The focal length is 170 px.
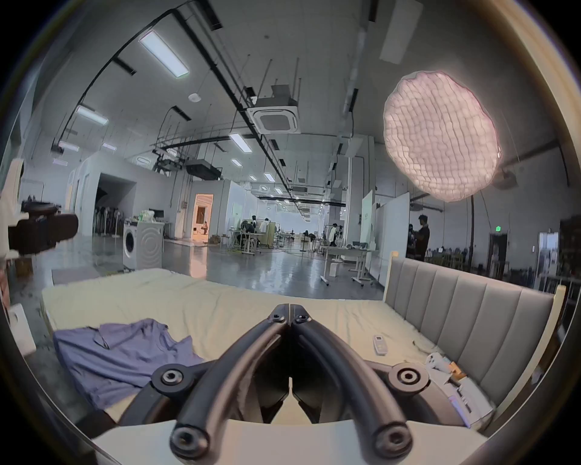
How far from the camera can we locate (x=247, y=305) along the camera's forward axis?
91.8cm

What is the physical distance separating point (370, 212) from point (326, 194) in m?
4.239

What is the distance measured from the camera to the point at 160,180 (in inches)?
238.38

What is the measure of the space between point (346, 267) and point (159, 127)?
9.551 metres

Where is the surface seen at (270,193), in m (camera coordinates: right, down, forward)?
(-0.967, -1.873, 8.005)

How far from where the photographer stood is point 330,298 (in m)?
2.503

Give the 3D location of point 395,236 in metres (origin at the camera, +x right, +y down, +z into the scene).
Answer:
(1.958, 0.068, 2.825)

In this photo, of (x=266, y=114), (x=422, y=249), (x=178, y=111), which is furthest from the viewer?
(x=178, y=111)

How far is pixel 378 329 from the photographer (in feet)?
2.353

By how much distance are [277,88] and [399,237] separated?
5.177 meters

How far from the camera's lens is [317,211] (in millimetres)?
7716

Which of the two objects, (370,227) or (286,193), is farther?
(286,193)

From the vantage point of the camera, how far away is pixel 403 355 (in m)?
0.480

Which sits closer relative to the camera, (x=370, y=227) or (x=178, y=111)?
(x=370, y=227)

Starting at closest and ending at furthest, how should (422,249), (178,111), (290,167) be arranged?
(422,249) → (178,111) → (290,167)

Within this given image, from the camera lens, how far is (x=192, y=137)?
20.545 feet

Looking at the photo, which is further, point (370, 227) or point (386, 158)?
point (386, 158)

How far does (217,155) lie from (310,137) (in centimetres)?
436.8

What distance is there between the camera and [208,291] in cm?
101.4

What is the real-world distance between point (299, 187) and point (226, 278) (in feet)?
19.753

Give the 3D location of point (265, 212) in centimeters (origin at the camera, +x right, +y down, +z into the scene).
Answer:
(-116.9, -91.3, 788.9)

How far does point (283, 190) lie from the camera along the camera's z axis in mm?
7973

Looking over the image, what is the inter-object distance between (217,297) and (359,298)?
2.284 metres
